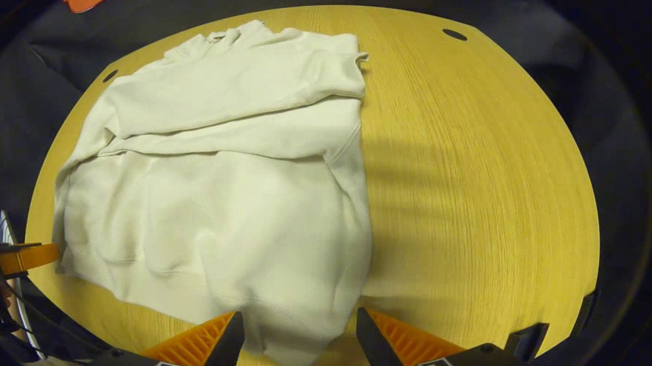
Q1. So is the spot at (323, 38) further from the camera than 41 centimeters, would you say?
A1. No

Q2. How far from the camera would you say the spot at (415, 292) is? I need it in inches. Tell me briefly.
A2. In camera coordinates, the spot at (415, 292) has a depth of 6.5 inches.

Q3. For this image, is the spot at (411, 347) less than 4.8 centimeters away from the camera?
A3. No

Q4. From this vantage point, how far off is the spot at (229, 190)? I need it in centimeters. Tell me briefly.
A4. The distance from the camera to the spot at (229, 190) is 19.0 centimeters.

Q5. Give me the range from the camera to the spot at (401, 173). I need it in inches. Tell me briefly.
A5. The camera sees the spot at (401, 173) at a depth of 8.4 inches.

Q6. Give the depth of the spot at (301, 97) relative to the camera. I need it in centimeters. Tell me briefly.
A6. The spot at (301, 97) has a depth from the camera of 23.6 centimeters.

